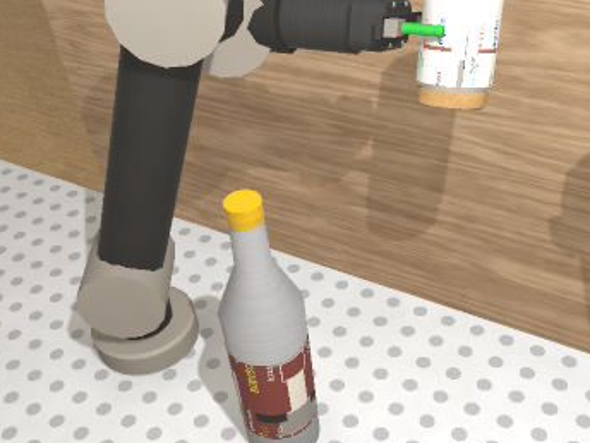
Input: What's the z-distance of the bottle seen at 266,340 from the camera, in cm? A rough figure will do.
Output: about 62cm
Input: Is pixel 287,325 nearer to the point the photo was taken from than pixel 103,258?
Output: yes
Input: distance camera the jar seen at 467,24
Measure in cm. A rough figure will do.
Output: about 61cm
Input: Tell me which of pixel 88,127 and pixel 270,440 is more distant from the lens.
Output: pixel 88,127
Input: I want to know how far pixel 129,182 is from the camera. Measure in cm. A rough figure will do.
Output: about 71cm
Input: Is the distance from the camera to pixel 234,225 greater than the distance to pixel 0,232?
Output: no
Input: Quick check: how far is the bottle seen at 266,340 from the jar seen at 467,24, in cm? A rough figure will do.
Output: about 31cm
